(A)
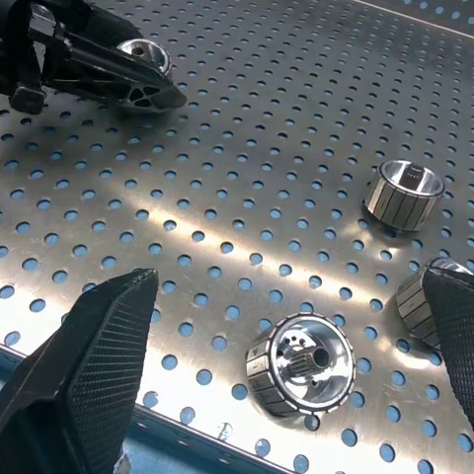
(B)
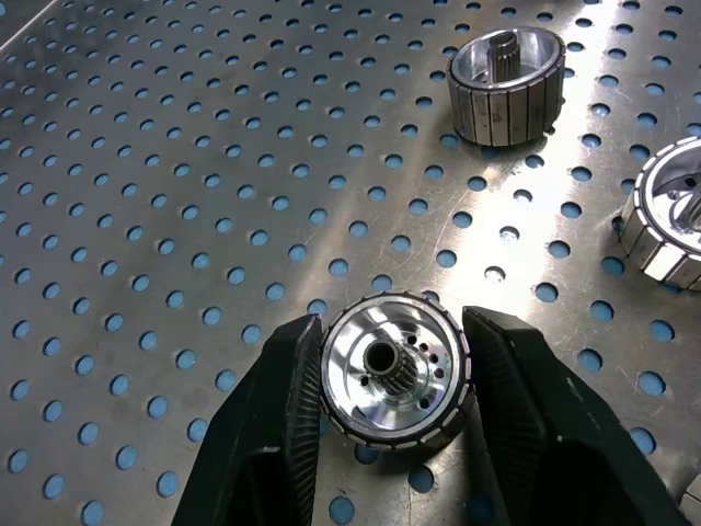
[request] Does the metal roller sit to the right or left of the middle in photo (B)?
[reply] Right.
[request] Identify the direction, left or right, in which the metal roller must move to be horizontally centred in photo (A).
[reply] Left.
